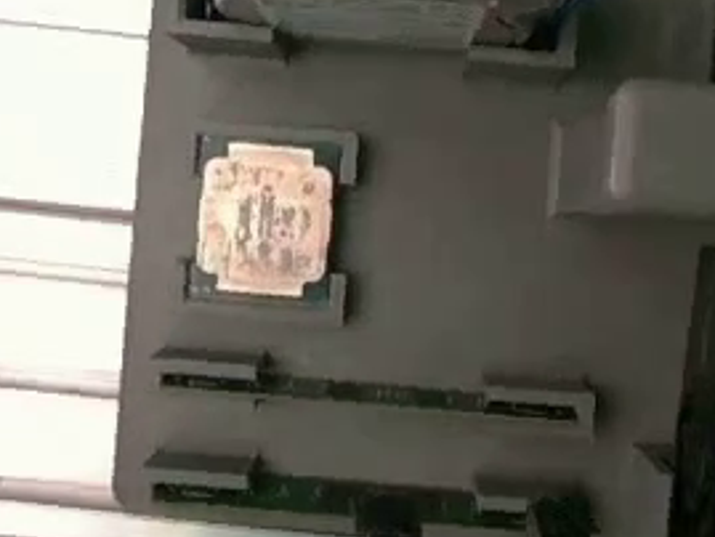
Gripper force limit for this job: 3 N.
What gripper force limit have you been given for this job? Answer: 3 N
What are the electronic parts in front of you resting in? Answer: They are resting in holders on a grey moulded tray.
Estimate the camera's range to the square processor at (267, 219). A rough figure will do. Use a full sentence. Answer: The scene depth at the square processor at (267, 219) is 0.35 m.
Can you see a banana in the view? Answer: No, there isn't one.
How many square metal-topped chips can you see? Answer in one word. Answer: One
